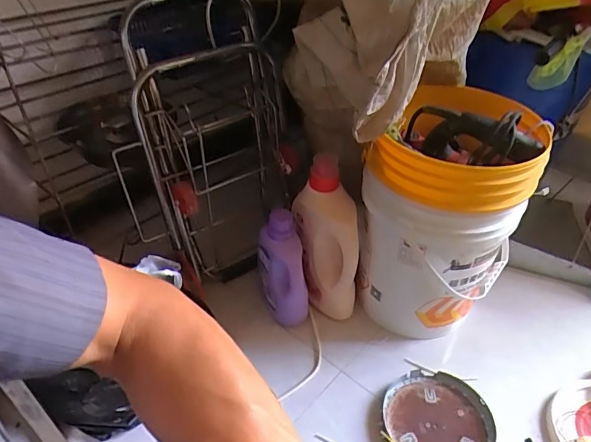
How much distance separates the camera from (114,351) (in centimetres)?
29.0

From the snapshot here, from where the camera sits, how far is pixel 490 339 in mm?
1015

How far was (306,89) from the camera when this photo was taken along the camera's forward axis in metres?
0.930

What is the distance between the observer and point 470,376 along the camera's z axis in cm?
94.7

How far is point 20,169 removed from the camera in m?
0.814

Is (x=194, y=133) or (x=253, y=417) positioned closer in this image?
(x=253, y=417)

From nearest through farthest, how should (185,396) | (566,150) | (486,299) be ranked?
(185,396)
(486,299)
(566,150)

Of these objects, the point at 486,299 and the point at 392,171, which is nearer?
the point at 392,171

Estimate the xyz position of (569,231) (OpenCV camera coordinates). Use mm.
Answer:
(839, 33, 1388)

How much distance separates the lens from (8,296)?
8.81 inches

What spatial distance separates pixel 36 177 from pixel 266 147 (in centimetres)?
45.3

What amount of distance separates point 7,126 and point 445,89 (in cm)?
80.6

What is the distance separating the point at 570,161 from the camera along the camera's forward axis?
4.196ft

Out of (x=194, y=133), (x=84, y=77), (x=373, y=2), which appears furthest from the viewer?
(x=84, y=77)

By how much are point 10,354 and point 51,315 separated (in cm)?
2.5

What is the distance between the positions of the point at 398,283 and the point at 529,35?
61.8 centimetres

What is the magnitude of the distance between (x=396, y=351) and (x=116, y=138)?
734 mm

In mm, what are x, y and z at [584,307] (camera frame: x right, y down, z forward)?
(693, 207, 1087)

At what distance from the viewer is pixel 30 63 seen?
665 mm

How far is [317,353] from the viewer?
975 millimetres

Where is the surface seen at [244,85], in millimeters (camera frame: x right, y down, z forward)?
(-124, -330, 1107)

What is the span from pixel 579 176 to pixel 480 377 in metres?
0.702
